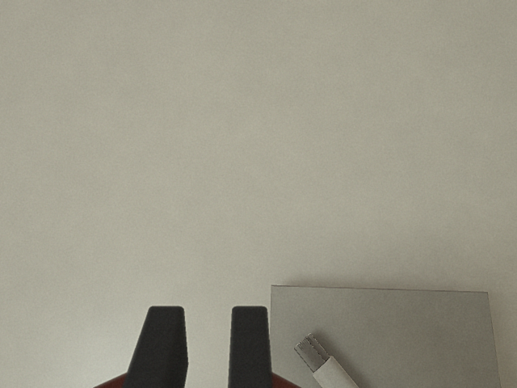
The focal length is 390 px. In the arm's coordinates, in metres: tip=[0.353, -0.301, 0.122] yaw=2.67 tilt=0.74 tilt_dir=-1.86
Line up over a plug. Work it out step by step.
Plug: at (323, 364)
Where the gripper would land if lowered straight down: (266, 327)
Offset right in the image: about 0.032 m
Offset up in the image: about -0.017 m
Image right, in the arm's axes = (cos(yaw), sin(yaw)) = (cos(2.67), sin(2.67)) = (-0.891, 0.454)
Image up, in the arm's axes = (-sin(yaw), cos(yaw)) = (-0.454, -0.891)
Move = offset right * image right + offset up * image up = 0.032 * (-0.891, 0.454) + (-0.017) * (-0.454, -0.891) = (-0.021, 0.030) m
Target = tip + move = (0.353, -0.301) + (-0.021, 0.030) = (0.332, -0.271) m
Distance to move = sqrt((-0.021)^2 + 0.030^2) = 0.037 m
Lined up before the move (within 0.02 m)? 0.037 >= 0.02, so no
